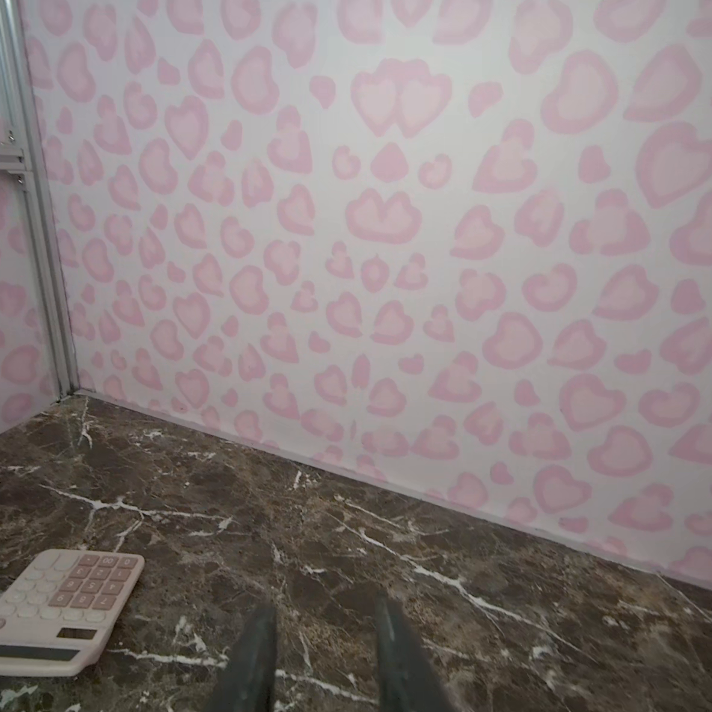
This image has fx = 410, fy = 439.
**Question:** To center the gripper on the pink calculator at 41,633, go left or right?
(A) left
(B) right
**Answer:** (A) left

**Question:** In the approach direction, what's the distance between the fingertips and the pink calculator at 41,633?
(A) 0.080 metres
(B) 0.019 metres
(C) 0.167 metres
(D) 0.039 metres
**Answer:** (C) 0.167 metres

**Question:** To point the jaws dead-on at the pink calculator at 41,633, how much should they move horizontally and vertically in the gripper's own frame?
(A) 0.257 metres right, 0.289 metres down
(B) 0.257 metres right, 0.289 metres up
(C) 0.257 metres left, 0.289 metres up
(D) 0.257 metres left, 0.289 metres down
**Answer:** (D) 0.257 metres left, 0.289 metres down

